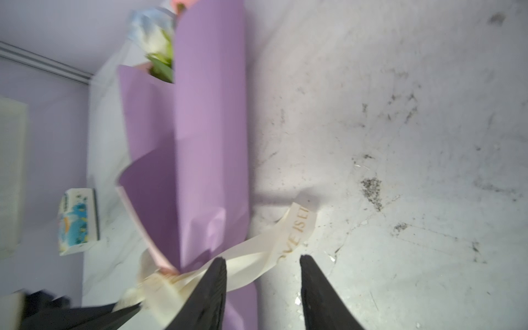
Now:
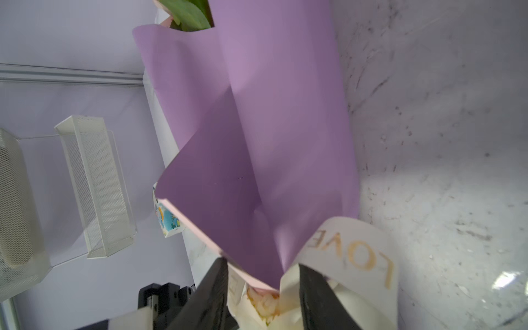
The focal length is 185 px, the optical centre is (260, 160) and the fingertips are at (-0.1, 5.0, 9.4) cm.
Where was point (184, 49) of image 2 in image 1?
[156, 92]
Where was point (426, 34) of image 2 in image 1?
[293, 136]
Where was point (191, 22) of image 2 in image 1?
[167, 77]
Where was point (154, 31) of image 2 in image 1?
[136, 72]
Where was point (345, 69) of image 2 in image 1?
[258, 139]
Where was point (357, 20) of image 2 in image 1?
[267, 116]
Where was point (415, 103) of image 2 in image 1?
[286, 168]
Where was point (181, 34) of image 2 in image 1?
[157, 80]
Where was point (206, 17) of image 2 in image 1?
[172, 76]
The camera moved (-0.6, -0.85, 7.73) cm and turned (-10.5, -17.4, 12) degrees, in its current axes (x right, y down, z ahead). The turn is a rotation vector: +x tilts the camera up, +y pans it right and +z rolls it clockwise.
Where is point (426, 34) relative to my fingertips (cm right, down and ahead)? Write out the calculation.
In image 1: (293, 136)
Lens distortion: small
Without the rotation = (293, 136) rotated by (10.5, 17.4, -12) degrees = (348, 82)
Disparity in x = 348 - 426 = -78 px
Pixels from centre = 348 - 260 = 88 px
Depth = (focal length · move right - pixels from centre · move ahead) / disparity = (185 · (-0.6) - 88 · 7.73) / (-78) = (-111 - 680.24) / (-78) = -791.24 / (-78) = 10.1 cm
Right of the camera ≈ 9.1 cm
Down from the camera ≈ -6.4 cm
Offset = (right, down, depth) - fingertips = (9.1, -6.4, 10.1) - (-0.1, 5.0, 9.4) = (9.2, -11.4, 0.7) cm
Is that point where the fingertips would close? no
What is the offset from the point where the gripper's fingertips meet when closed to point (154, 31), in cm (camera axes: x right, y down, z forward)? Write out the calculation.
In image 1: (136, 72)
Lens distortion: small
Without the rotation = (136, 72) rotated by (10.5, 17.4, -12) degrees = (181, 66)
Disparity in y = 66 - 31 = 35 px
Pixels from centre = 66 - 160 = -94 px
Depth = (focal length · move down - pixels from centre · move ahead) / disparity = (185 · (-0.85) - (-94) · 7.73) / 35 = (-157.25 - (-726.62)) / 35 = 569.37 / 35 = 16.3 cm
Right of the camera ≈ -9.4 cm
Down from the camera ≈ -10.6 cm
Offset = (right, down, depth) - fingertips = (-9.4, -10.6, 16.3) - (-0.1, 5.0, 9.4) = (-9.3, -15.6, 6.9) cm
Is that point where the fingertips would close? no
